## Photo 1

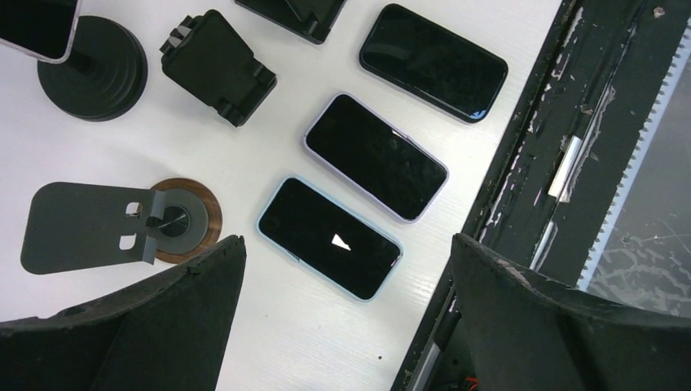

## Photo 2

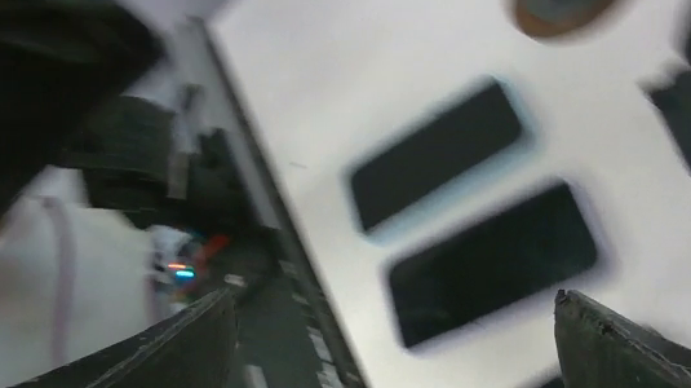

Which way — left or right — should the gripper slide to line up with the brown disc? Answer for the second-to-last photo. Left.
